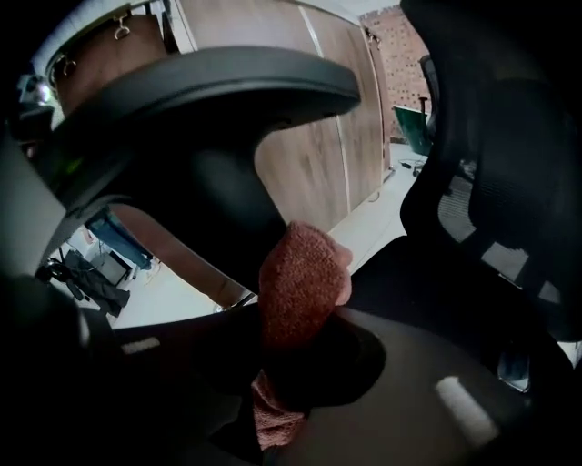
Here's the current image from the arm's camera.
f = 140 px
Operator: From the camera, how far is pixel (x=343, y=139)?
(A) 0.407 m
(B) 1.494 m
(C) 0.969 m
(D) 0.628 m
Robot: A
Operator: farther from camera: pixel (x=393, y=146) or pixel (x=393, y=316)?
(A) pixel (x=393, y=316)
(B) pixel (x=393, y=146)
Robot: B
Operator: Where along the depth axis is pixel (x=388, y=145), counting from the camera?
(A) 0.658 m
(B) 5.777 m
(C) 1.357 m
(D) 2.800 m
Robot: A
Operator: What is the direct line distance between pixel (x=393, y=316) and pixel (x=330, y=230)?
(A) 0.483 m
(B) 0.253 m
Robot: A
